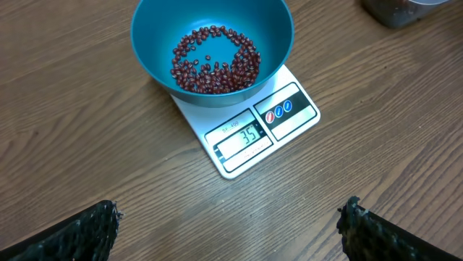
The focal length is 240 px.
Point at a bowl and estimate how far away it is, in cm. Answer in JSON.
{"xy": [166, 20], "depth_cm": 28.4}
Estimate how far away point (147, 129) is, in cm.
31.0
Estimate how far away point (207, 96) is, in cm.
21.1
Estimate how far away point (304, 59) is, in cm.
35.5
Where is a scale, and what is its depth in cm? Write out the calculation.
Location: (243, 130)
Opposite edges: (199, 140), (296, 79)
Span in pixels = sqrt((296 - 199)^2 + (140 - 79)^2) = 115 px
True span: about 15.1 cm
Distance = focal length * true span / span in pixels = 240 * 15.1 / 115 = 31.5 cm
